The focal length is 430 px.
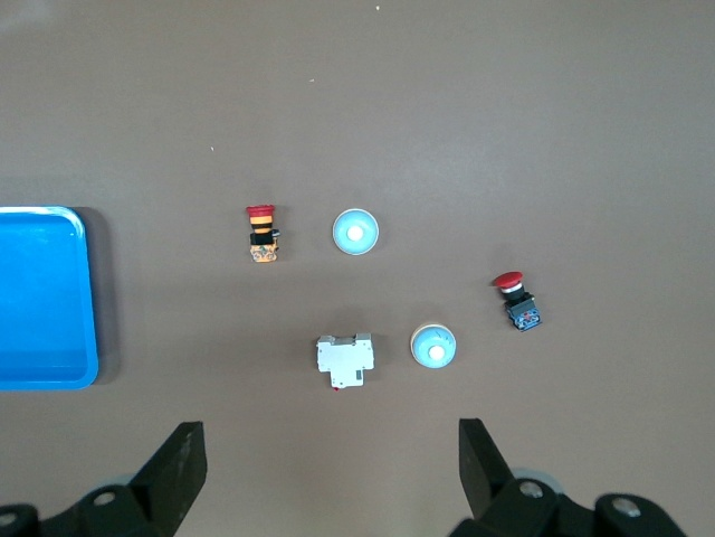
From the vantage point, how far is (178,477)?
12.7cm

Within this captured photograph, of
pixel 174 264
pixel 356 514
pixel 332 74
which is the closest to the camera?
pixel 332 74

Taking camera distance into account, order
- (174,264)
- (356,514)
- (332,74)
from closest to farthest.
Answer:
(332,74), (174,264), (356,514)

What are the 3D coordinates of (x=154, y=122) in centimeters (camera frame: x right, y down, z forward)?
(-28.6, -20.6, 59.9)

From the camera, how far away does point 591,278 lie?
2.009 ft

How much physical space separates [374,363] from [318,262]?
0.169m

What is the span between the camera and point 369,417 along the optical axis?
64.9 centimetres

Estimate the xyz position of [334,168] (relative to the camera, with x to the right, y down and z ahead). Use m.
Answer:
(-0.035, -0.142, 0.602)

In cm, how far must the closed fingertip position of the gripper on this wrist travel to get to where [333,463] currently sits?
55.0

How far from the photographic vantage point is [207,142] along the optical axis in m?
0.601

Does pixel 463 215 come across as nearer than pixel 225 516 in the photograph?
Yes

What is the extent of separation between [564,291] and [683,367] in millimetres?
212

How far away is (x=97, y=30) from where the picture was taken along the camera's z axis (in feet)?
1.919

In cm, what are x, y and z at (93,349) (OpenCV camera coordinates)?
(-38.0, 11.3, 61.1)

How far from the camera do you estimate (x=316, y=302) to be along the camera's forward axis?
0.628 m

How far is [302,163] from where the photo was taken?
1.977ft

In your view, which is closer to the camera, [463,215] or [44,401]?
[463,215]

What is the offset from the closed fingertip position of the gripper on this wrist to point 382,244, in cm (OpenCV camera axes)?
(4.3, -9.6, 45.1)

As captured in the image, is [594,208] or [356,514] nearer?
[594,208]

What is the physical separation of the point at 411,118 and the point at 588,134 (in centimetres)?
24.2

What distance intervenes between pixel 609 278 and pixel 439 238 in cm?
24.9

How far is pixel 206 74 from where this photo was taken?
1.934ft

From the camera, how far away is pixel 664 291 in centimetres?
61.2

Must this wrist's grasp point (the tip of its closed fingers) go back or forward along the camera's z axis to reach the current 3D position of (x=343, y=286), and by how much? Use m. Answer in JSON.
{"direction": "forward", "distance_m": 0.460}

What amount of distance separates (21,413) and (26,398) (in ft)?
0.083

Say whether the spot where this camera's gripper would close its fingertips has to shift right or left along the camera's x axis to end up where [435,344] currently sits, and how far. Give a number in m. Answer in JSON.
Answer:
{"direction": "right", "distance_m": 0.114}

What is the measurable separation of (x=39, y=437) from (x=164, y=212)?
41.0 cm
